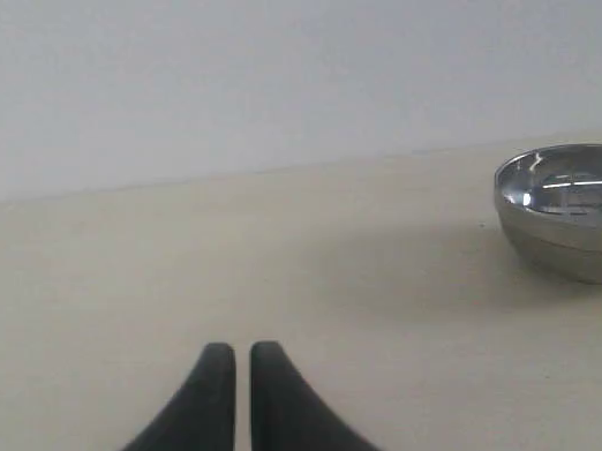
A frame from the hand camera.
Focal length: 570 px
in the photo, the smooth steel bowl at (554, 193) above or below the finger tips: above
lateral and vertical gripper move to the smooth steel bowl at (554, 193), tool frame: right 25 cm / down 5 cm
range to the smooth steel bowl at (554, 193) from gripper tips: 43 cm
